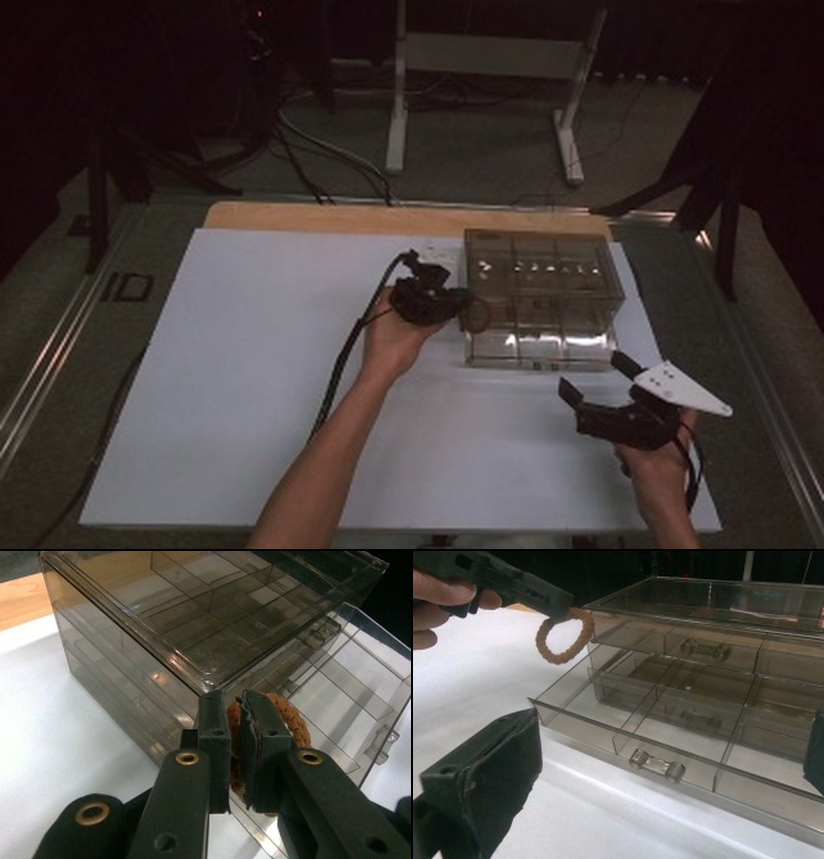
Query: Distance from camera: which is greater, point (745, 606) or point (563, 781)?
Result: point (745, 606)
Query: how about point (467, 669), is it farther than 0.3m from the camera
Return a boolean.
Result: true
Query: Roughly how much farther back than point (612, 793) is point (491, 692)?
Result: about 0.139m
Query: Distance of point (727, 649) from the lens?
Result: about 0.195m
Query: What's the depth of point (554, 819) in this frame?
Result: about 0.201m
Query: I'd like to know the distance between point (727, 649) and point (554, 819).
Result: about 0.173m
